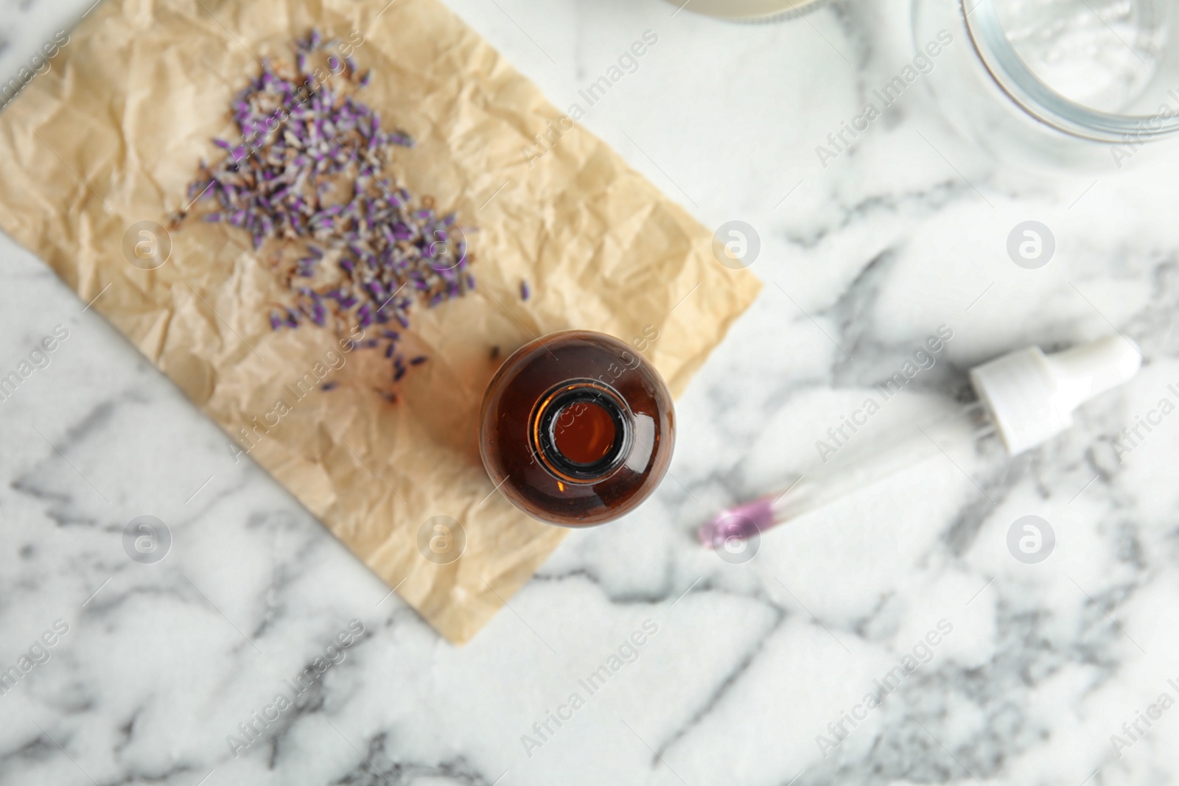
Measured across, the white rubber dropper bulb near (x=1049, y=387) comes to 19 millimetres.
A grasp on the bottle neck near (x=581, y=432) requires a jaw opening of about 19 millimetres.
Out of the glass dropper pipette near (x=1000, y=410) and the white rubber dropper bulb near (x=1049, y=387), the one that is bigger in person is the glass dropper pipette.
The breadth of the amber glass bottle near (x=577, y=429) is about 37 millimetres.
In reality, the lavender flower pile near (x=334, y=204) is 41 millimetres wide.
